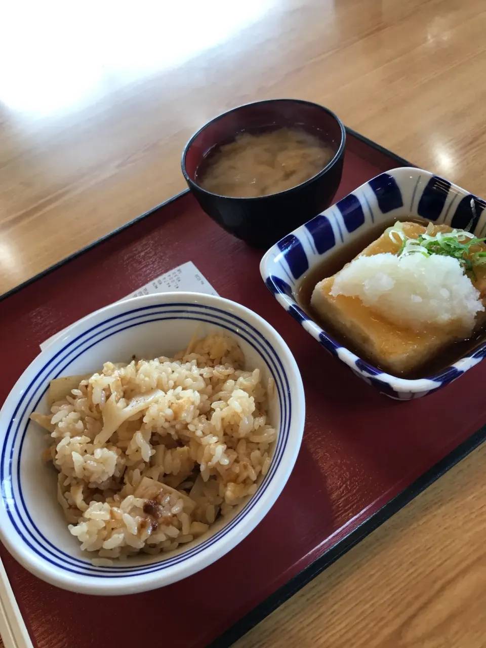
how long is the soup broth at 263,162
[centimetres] Judging from the image, the soup broth at 263,162 is about 8.8 cm long.
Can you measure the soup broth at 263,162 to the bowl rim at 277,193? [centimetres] The distance separating the soup broth at 263,162 and the bowl rim at 277,193 is roughly 5.5 cm.
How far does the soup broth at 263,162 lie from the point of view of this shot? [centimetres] Relative to the camera, the soup broth at 263,162 sits at a depth of 46.1 cm.
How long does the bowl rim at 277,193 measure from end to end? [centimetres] Based on the photo, the length of the bowl rim at 277,193 is estimated at 9.8 cm.
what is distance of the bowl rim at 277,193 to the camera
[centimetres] The distance from the camera to the bowl rim at 277,193 is 41.4 cm.
